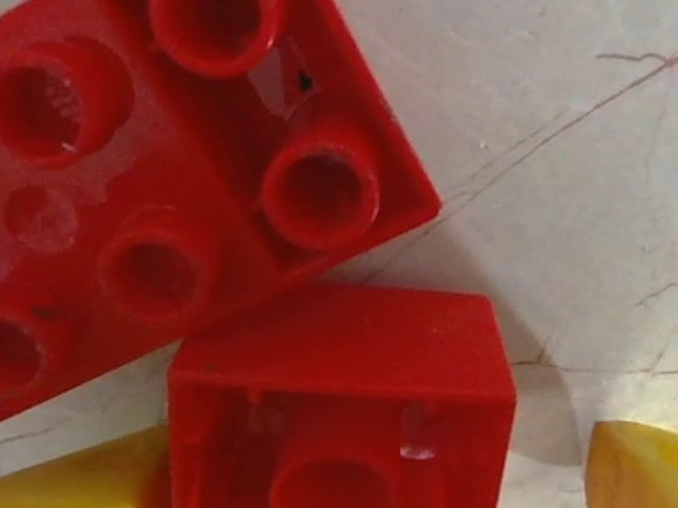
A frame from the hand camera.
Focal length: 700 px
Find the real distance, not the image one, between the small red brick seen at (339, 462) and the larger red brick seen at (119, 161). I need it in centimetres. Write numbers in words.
Four centimetres.
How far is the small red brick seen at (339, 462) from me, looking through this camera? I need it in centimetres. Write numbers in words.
Seven centimetres.
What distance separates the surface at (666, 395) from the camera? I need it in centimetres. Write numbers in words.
Nine centimetres.
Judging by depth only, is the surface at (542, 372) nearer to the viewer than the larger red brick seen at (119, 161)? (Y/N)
N.
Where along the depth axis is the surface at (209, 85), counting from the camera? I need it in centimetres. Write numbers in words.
Six centimetres.
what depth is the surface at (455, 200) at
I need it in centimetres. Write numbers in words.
Eight centimetres.
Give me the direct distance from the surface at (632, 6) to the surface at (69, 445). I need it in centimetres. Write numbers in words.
Nine centimetres.
